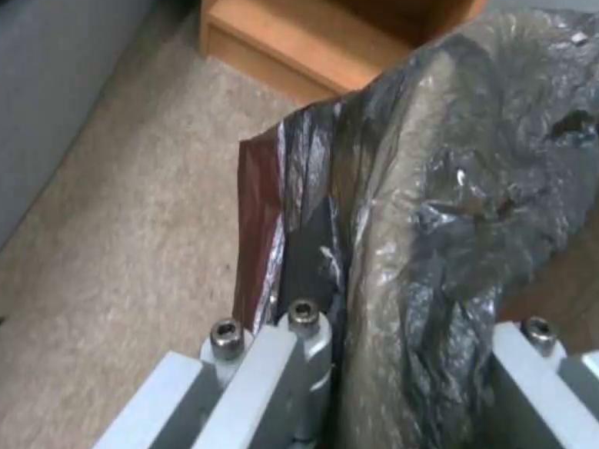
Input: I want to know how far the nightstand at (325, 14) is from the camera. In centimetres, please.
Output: 71.3 cm or so.
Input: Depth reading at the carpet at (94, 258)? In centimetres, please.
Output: About 43.2 cm from the camera.
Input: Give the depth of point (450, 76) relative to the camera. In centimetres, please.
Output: I'd estimate 12.5 cm.
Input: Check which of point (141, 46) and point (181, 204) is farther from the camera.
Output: The farther one is point (141, 46).
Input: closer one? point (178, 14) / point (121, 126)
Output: Point (121, 126) is nearer.
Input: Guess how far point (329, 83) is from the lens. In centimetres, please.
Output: 62.6 cm, roughly.
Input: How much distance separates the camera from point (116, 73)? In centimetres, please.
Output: I'd say 56.9 cm.
